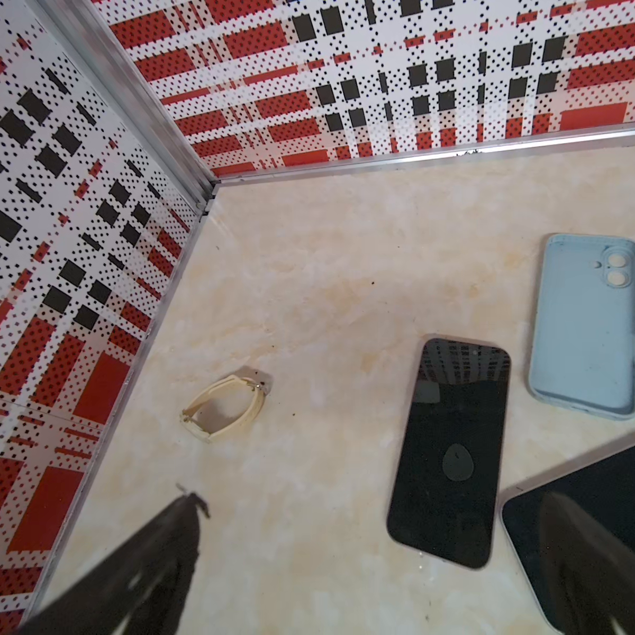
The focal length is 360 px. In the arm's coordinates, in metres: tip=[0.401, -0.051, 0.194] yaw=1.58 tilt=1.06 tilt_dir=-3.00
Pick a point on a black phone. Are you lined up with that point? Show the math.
Black phone: pixel (450, 455)
Spot straight below the gripper: (425, 545)
Gap right in the image ≈ 0.023 m
Gap up in the image ≈ 0.053 m
Image right, in the arm's axes = (cos(yaw), sin(yaw)) = (cos(1.58), sin(1.58)) = (-0.009, 1.000)
Image up, in the arm's axes = (-sin(yaw), cos(yaw)) = (-1.000, -0.009)
Move = gap right * image right + gap up * image up = 0.023 * (-0.009, 1.000) + 0.053 * (-1.000, -0.009) = (-0.053, 0.023) m
Target = tip + move = (0.401, -0.051) + (-0.053, 0.023) = (0.348, -0.028) m
Length of the move = sqrt((-0.053)^2 + 0.023^2) = 0.058 m
Lined up (within 0.02 m)? 0.058 >= 0.02, so no
